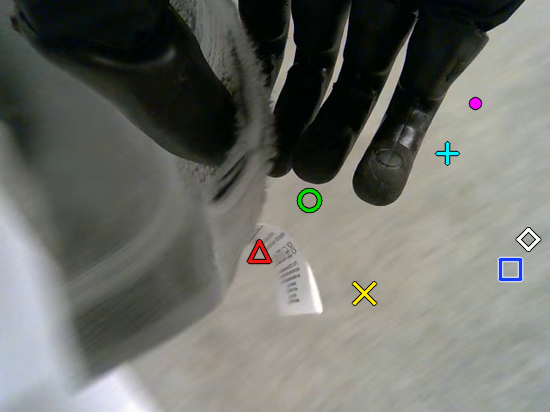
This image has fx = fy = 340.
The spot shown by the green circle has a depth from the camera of 57.1 centimetres.
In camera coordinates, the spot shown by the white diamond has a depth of 53.2 centimetres.
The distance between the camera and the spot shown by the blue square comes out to 53.2 centimetres.
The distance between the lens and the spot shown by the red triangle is 57.5 centimetres.
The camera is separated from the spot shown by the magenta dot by 55.2 centimetres.
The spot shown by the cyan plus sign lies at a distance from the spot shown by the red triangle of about 35.2 centimetres.
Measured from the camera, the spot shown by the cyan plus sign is 55.4 centimetres away.
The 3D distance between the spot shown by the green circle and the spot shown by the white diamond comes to 35.1 centimetres.
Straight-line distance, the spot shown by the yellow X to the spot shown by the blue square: 23.2 centimetres.
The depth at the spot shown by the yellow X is 55.4 centimetres.
